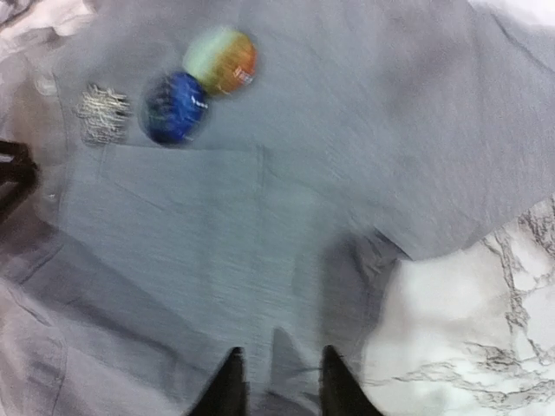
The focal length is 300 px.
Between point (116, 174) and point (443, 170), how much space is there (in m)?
0.183

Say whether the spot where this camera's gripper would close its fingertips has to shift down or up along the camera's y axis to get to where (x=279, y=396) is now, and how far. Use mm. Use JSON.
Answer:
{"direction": "down", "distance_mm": 44}

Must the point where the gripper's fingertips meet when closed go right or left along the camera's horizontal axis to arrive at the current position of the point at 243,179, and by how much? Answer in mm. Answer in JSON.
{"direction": "left", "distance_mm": 19}

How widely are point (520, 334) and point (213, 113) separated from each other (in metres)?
0.209

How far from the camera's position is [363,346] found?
131 mm

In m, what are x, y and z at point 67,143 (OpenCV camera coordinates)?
(-0.156, -0.047, 0.177)

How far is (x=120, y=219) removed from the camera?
0.160 meters

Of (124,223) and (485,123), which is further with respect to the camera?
(124,223)

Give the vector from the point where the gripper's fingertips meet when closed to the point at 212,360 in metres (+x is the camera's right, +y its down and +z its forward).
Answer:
(-0.036, 0.027, 0.044)

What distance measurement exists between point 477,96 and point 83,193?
9.58 inches

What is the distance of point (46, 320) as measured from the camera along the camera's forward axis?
15.7 cm

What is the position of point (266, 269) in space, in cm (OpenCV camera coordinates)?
(-0.6, 2.9, 13.7)

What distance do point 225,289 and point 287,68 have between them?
11.8cm

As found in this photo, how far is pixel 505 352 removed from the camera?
0.115 metres

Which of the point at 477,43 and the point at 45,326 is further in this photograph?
the point at 45,326

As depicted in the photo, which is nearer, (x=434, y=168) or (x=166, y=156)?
(x=434, y=168)

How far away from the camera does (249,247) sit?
14.0cm

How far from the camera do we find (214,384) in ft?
0.224

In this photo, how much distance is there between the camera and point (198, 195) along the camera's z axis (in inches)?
5.85

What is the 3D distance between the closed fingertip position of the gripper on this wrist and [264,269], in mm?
50

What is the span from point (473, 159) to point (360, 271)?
0.268 ft

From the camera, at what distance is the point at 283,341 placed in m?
0.134

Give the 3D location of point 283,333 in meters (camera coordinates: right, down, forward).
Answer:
(0.002, 0.061, 0.135)

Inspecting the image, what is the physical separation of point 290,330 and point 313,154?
0.085 m

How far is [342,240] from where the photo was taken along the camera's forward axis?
13.0cm
